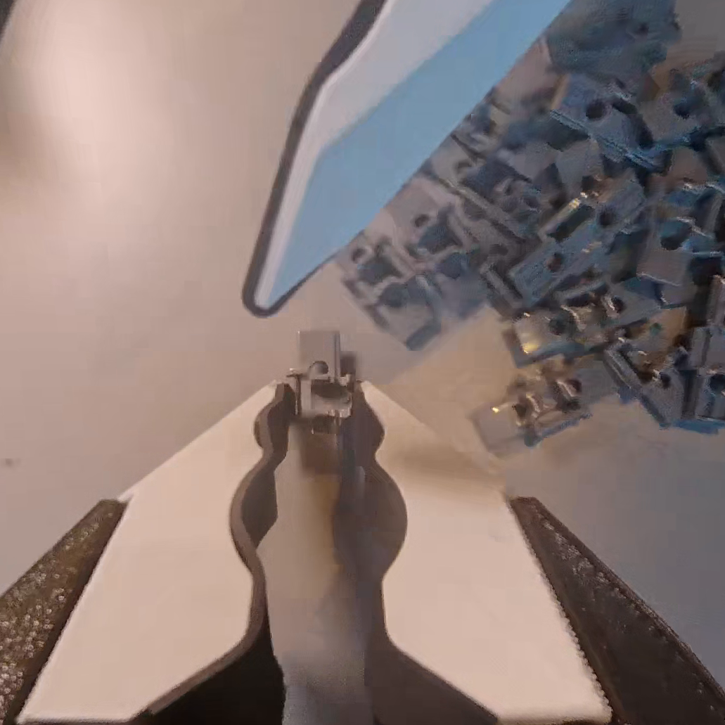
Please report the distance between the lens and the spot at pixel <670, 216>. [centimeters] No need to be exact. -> 16
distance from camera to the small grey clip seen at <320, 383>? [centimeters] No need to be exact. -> 15
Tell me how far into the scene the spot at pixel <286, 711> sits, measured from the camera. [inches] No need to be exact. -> 5
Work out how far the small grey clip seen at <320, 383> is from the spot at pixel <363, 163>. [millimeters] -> 85
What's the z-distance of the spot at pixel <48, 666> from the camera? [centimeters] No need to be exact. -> 6
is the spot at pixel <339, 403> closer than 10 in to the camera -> yes
